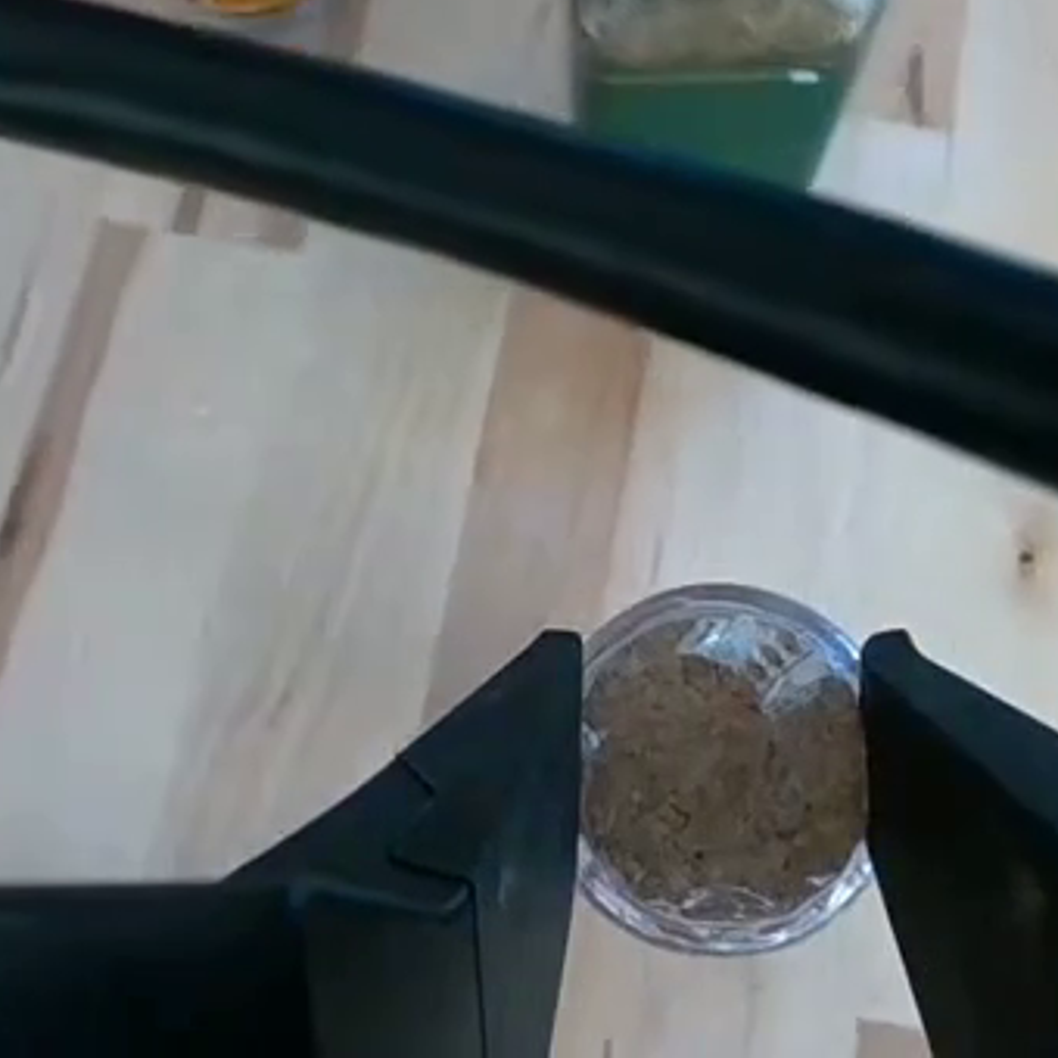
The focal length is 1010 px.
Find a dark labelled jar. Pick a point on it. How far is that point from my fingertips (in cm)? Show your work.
Where the fingertips would meet: pixel (725, 674), depth ≈ 10.9 cm
Dark labelled jar: pixel (726, 20), depth ≈ 13.2 cm
Ahead = object depth - fingertip depth = 13.2 - 10.9 = 2.3 cm
Right of the fingertips ≈ 0.2 cm
Down from the fingertips ≈ -8.2 cm
Total distance = √(ahead² + right² + down²) = √(2.3² + 0.2² + (-8.2)²) = 8.5 cm
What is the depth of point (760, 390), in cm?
20.5
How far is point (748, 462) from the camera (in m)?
0.202
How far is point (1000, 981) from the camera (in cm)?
7.1
